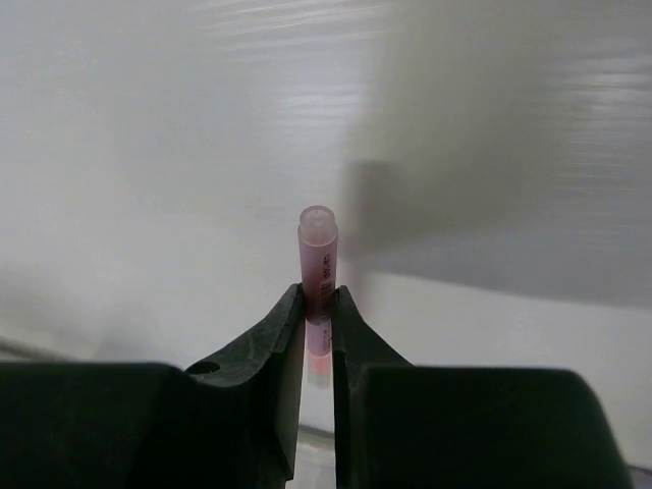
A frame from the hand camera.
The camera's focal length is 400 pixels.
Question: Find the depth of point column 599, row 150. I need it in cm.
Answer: 9.6

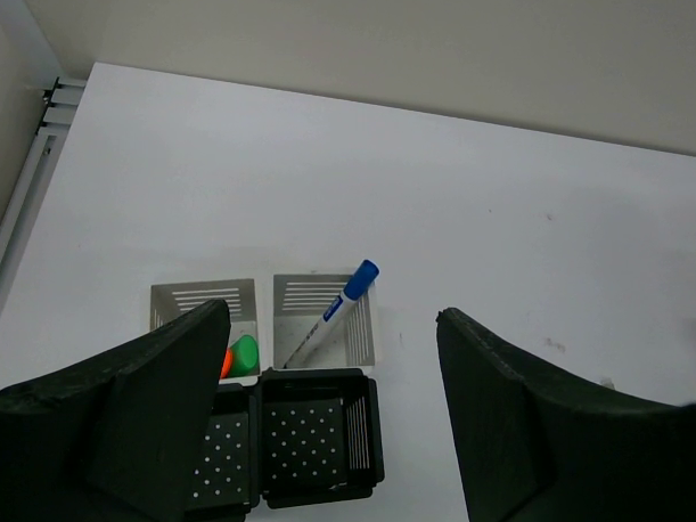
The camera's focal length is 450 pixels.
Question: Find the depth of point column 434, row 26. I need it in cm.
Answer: 48.8

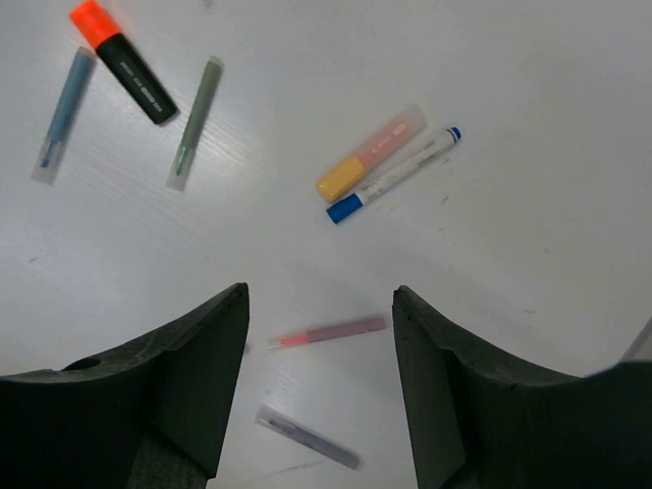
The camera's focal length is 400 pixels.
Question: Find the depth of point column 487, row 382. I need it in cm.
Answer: 6.1

